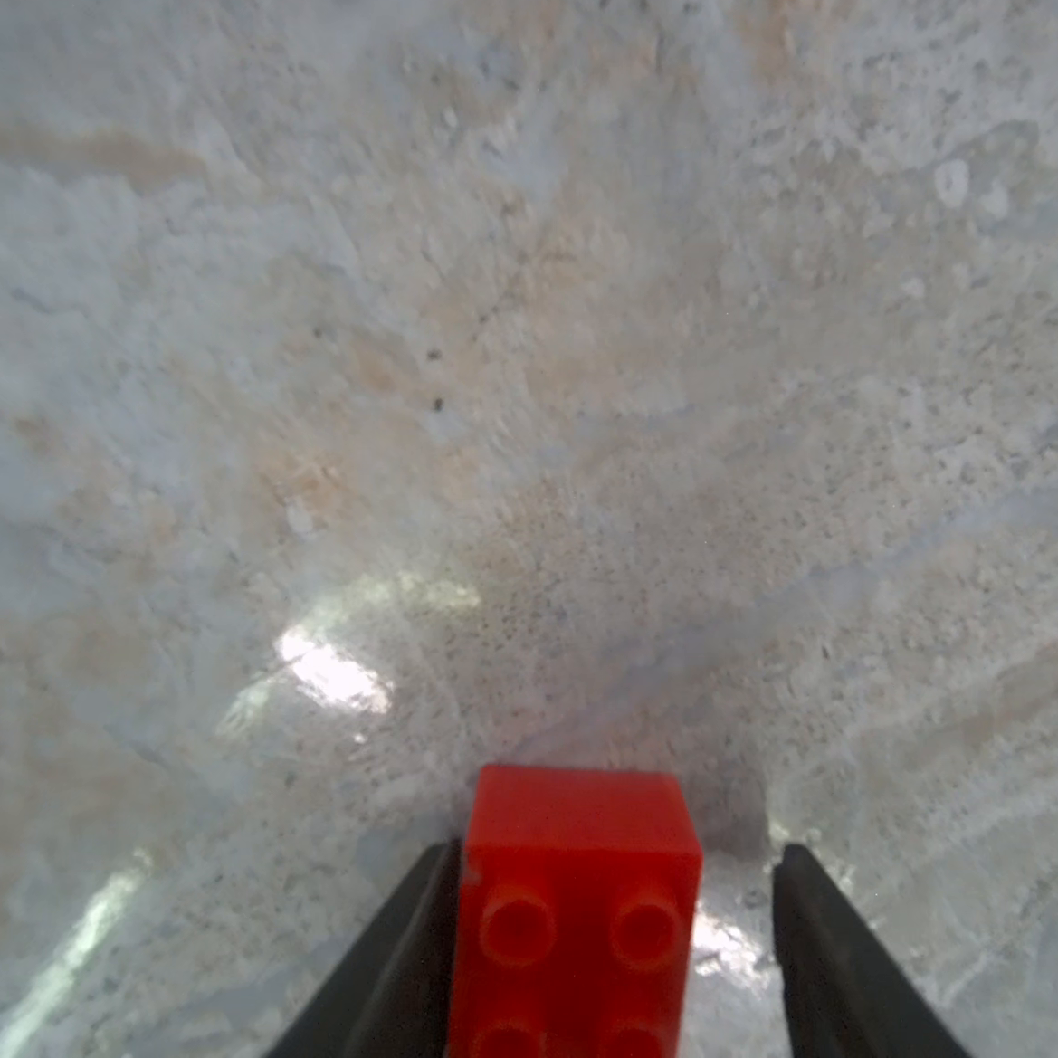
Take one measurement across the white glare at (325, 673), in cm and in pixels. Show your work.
Physical size ~ 1.8 cm
Opposite edges: (277, 643), (385, 711)
Size in the image = sqrt((385 - 277)**2 + (711 - 643)**2) = 128 px
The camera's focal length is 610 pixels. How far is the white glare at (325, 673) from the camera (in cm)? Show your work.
Depth = focal length * physical size / size in the image = 610 * 1.8 / 128 = 8.6 cm
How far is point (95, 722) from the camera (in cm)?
8.9
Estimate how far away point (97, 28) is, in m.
0.078
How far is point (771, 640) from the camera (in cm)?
9.8
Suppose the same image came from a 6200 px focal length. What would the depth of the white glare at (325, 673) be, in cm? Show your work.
Depth = focal length * physical size / size in the image = 6200 * 1.8 / 128 = 87.2 cm
